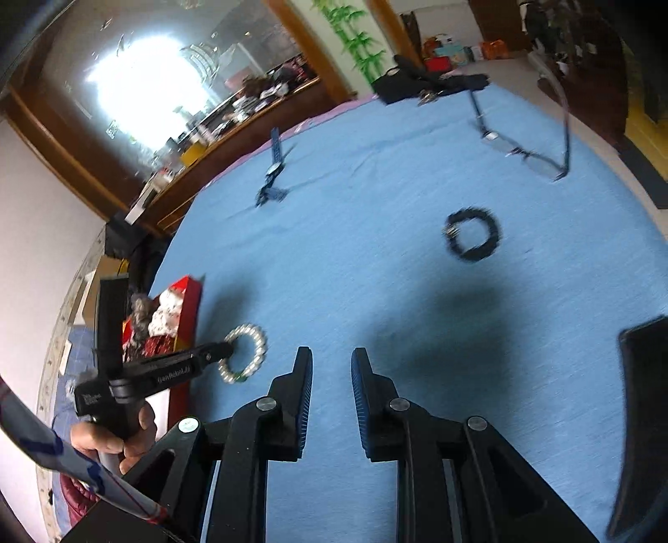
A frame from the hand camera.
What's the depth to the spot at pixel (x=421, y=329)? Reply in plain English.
The camera is separated from the spot at pixel (x=421, y=329) by 18.8 cm.

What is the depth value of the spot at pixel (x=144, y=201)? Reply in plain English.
The spot at pixel (x=144, y=201) is at a depth of 95.7 cm.

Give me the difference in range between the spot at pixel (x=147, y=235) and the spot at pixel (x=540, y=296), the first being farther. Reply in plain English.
Relative to the camera, the spot at pixel (x=147, y=235) is deeper than the spot at pixel (x=540, y=296) by 105.7 cm.

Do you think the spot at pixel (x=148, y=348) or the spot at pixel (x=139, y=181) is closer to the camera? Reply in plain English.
Of the spot at pixel (x=148, y=348) and the spot at pixel (x=139, y=181), the shallower in depth is the spot at pixel (x=148, y=348).

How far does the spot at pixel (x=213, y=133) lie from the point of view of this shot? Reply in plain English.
Along the camera's viewing axis, the spot at pixel (x=213, y=133) is 74.7 cm out.

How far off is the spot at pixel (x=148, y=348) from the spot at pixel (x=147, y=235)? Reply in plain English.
The 3D distance between the spot at pixel (x=147, y=235) and the spot at pixel (x=148, y=348) comes to 126.8 cm.

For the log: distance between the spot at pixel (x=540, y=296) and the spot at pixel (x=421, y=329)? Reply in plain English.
distance from the spot at pixel (x=540, y=296) to the spot at pixel (x=421, y=329) is roughly 10.2 cm

